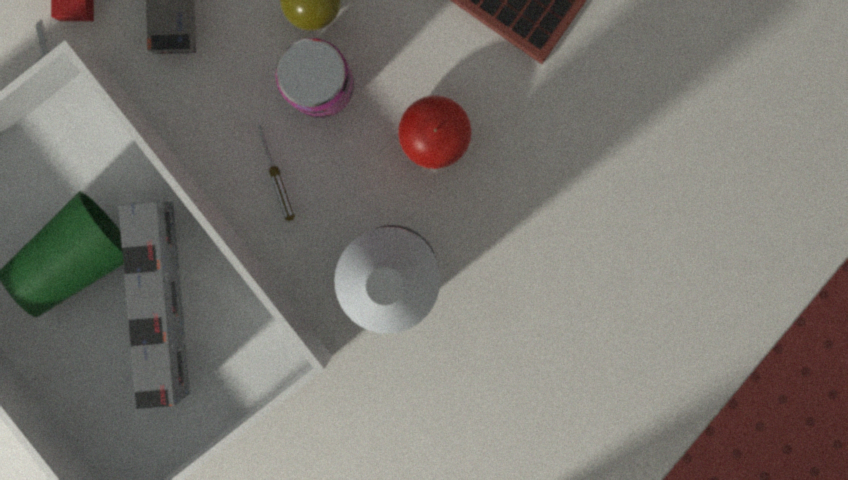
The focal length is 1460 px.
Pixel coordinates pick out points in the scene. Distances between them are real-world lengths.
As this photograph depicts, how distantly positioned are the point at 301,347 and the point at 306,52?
26.7cm

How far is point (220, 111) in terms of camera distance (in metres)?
1.448

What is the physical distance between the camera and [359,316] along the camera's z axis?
1.206m

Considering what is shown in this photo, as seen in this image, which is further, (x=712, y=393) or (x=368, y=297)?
(x=712, y=393)

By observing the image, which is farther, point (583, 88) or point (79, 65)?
point (583, 88)

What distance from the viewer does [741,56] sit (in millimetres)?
1447

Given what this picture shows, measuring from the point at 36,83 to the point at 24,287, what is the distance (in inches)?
7.54

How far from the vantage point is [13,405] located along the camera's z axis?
1366 millimetres

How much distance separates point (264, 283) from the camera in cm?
137.9

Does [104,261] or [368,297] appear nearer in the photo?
[368,297]

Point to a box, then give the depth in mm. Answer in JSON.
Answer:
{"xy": [154, 303], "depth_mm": 1360}

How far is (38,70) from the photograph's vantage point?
1.328 m

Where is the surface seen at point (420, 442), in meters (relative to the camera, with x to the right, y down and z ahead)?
(-0.003, 0.201, 1.456)

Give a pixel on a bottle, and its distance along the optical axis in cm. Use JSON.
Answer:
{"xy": [388, 279], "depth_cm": 114.1}

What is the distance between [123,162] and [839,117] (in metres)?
0.709

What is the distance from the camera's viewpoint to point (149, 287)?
136.0cm

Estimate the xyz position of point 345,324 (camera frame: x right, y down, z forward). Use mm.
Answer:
(-78, 84, 1453)

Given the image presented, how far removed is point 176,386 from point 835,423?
1158mm

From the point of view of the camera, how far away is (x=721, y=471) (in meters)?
2.167
